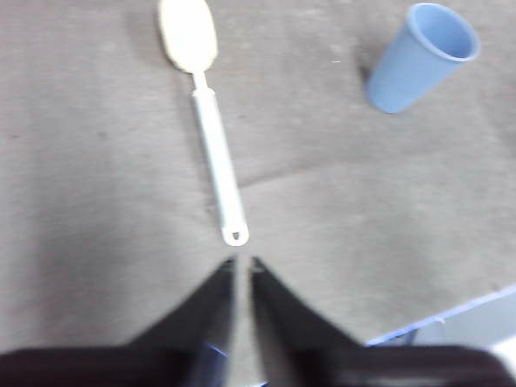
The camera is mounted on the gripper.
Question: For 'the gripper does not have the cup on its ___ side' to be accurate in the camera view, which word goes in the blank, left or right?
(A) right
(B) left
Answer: (B) left

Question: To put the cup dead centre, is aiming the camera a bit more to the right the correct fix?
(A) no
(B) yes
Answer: (B) yes

